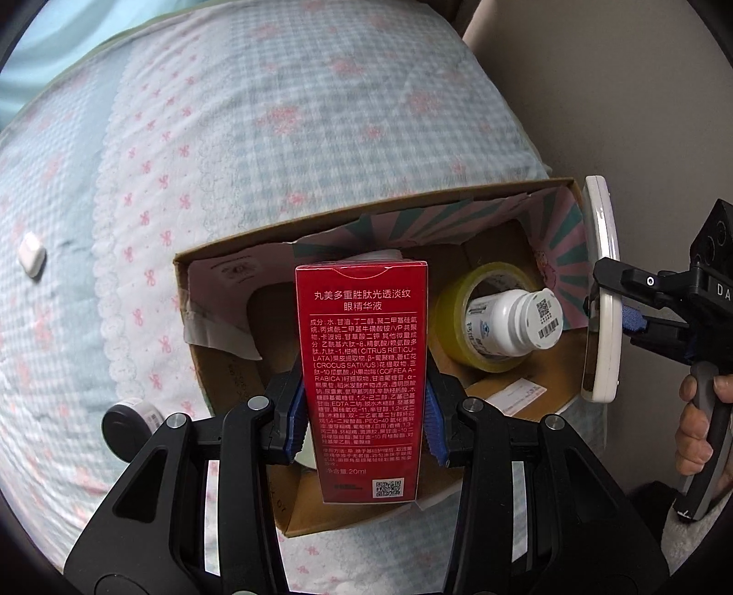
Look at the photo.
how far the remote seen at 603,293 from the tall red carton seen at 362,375 0.148 meters
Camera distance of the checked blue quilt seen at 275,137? 0.245 meters
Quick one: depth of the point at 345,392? 0.089 meters
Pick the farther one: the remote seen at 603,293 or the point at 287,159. The point at 287,159
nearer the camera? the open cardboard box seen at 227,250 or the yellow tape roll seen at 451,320 The open cardboard box
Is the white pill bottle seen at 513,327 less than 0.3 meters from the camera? Yes
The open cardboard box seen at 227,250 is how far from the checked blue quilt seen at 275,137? 0.170 meters
